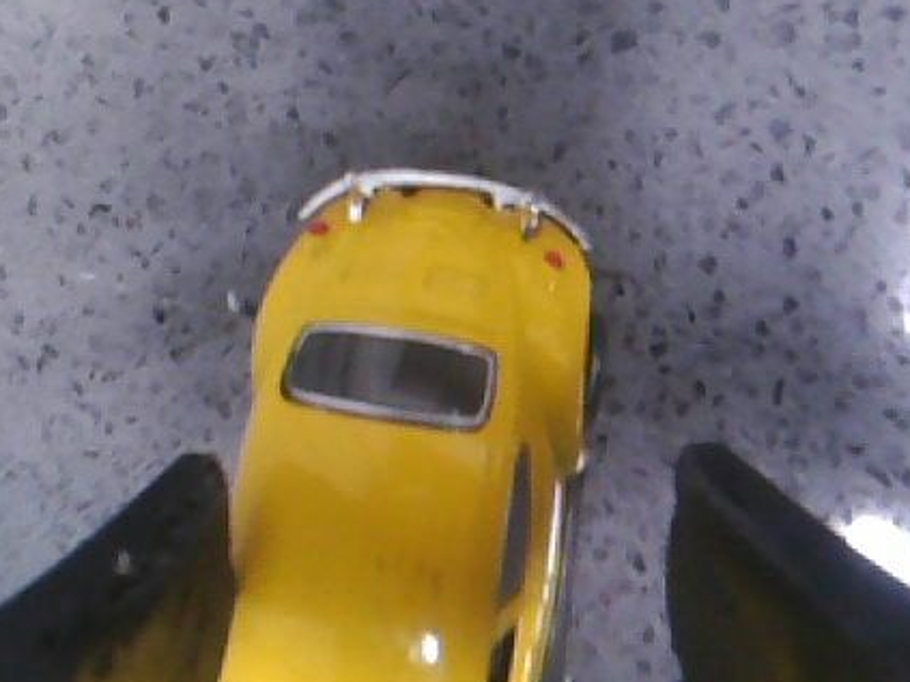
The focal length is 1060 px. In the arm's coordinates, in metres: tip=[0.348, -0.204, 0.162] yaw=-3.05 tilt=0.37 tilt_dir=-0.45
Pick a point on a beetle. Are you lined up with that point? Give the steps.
Beetle: at (407, 536)
Going straight down, the gripper lands at: (444, 565)
Offset right in the picture ≈ -0.005 m
Offset up in the picture ≈ 0.002 m
Picture right, in the arm's axes = (cos(yaw), sin(yaw)) = (cos(-3.05), sin(-3.05)) = (-0.996, -0.091)
Picture up, in the arm's axes = (-sin(yaw), cos(yaw)) = (0.091, -0.996)
Move = offset right × picture right + offset up × picture up = -0.005 × (-0.996, -0.091) + 0.002 × (0.091, -0.996) = (0.005, -0.002) m
Goal = tip + move = (0.348, -0.204) + (0.005, -0.002) = (0.353, -0.206) m
Length of the move = √(0.005² + (-0.002)²) = 0.005 m
Lined up (within 0.02 m)? 0.005 < 0.02, so yes
